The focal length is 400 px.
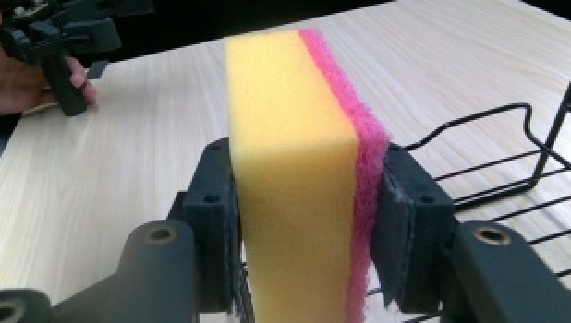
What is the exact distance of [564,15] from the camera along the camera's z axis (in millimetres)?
1062

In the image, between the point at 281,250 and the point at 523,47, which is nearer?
the point at 281,250

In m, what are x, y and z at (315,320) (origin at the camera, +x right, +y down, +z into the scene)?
(0.007, 0.040, 0.105)

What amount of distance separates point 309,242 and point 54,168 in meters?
0.323

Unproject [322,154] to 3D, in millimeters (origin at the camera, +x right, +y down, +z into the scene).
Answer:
(7, -2, 80)

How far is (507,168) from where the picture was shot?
0.918 ft

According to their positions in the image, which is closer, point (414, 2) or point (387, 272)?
point (387, 272)

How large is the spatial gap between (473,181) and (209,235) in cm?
24.3

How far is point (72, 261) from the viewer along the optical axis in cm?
25.8

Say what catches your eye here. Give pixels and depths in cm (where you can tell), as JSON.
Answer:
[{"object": "sponge", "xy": [294, 183], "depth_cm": 8.3}, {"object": "basket wires", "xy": [523, 202]}]

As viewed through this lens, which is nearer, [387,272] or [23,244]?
[387,272]

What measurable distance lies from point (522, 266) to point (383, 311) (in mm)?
163

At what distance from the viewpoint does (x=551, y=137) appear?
0.237 metres

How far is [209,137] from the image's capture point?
346 millimetres

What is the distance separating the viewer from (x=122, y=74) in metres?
0.465

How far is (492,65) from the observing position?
38.4 centimetres

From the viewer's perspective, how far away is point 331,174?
0.082 m

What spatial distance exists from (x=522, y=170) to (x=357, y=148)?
0.800 ft
